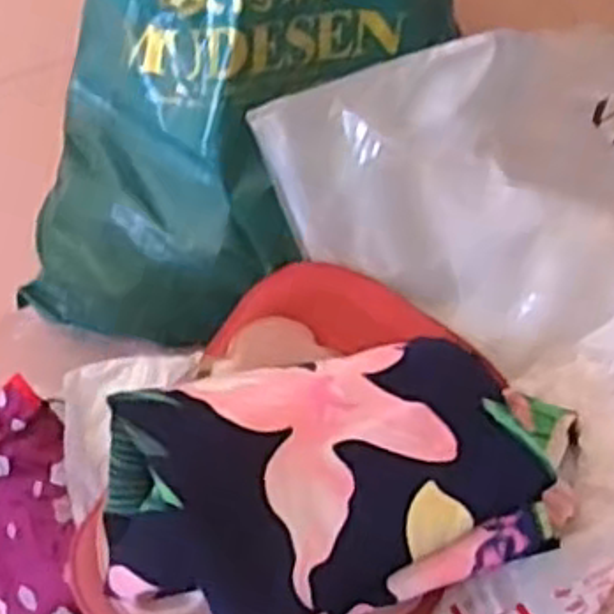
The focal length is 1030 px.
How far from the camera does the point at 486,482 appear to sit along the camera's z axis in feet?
1.591

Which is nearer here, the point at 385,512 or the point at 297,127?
the point at 385,512

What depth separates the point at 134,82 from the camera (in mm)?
538

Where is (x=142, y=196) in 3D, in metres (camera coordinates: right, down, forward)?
(-0.089, -0.060, 0.556)

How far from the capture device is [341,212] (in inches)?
21.25

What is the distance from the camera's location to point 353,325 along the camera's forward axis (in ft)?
1.778

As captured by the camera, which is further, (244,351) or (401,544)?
(244,351)

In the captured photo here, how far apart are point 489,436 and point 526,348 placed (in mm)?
78

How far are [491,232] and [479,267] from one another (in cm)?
2.0

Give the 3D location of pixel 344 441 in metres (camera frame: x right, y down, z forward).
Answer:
(0.018, 0.063, 0.479)

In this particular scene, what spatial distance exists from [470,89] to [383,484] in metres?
0.208

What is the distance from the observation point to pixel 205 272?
53.9 cm

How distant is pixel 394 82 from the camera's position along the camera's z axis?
0.520 meters

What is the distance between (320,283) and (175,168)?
9.8cm

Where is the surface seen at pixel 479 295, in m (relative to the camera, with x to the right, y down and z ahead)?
(0.091, -0.006, 0.554)

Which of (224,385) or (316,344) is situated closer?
(224,385)

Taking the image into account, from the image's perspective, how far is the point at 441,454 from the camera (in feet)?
1.585

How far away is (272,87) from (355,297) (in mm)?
117

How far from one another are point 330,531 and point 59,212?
255 millimetres

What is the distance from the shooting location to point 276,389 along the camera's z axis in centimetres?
48.1

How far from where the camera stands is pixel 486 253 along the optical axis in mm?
548
